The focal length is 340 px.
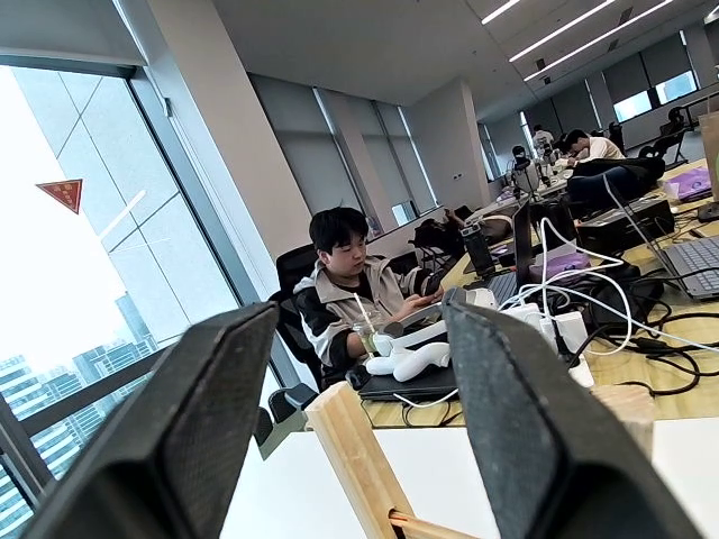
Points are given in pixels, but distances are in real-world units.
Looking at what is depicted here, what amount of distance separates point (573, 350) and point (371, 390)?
15.26 inches

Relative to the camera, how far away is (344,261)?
126.3 centimetres

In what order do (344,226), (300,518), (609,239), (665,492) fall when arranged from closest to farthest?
(665,492) → (300,518) → (609,239) → (344,226)

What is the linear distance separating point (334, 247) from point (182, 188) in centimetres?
114.6

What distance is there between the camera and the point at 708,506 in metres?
0.284

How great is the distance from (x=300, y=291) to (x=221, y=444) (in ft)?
4.056

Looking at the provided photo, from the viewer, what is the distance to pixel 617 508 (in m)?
0.046

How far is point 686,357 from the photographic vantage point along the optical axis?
0.473 metres

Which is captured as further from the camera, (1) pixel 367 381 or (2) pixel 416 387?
(1) pixel 367 381

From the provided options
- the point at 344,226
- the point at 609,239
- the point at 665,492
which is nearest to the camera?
the point at 665,492

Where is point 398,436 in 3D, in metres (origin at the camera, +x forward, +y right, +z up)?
(0.570, 0.066, -0.245)

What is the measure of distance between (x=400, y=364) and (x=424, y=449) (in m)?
0.215

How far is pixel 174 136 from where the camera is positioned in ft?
5.796

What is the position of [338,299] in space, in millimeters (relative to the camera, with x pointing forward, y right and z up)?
(1248, -74, -36)

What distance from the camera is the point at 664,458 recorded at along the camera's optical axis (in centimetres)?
34.6

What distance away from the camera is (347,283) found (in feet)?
4.340

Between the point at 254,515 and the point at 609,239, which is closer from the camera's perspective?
the point at 254,515

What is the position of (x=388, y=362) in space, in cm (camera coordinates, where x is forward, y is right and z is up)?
(75.1, 6.4, -16.0)

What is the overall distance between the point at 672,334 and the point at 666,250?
1.307ft

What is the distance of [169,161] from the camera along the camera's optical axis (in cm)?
184.4

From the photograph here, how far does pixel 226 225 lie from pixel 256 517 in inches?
61.12

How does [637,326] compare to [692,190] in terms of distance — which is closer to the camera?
[637,326]

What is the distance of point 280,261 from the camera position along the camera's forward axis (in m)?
1.461
